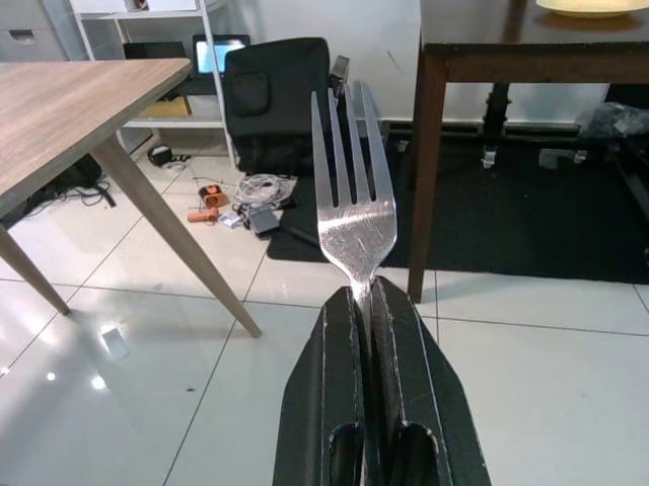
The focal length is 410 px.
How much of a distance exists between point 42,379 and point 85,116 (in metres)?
0.811

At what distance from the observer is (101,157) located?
61.6 centimetres

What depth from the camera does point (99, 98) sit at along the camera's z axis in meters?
0.553

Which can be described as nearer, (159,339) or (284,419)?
(284,419)

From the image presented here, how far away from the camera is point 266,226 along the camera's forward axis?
4.509 feet

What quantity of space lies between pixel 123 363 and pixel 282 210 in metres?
0.720

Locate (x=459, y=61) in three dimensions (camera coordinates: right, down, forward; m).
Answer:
(0.223, -0.304, 0.703)

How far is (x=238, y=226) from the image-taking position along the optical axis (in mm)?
1444

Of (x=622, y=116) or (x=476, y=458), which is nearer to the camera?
(x=476, y=458)

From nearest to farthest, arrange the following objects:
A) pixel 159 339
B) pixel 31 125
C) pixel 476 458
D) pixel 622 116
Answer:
pixel 476 458
pixel 31 125
pixel 159 339
pixel 622 116

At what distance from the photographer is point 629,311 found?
3.399 feet

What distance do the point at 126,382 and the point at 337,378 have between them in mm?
1076

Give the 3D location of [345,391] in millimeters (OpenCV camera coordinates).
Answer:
(3, 26, 70)

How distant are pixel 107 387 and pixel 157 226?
1.649 feet

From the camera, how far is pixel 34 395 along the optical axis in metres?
0.972

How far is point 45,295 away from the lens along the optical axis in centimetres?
107.5

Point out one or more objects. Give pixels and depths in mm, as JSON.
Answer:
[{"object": "silver fork", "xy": [351, 203], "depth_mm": 129}]

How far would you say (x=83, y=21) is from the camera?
1.537m
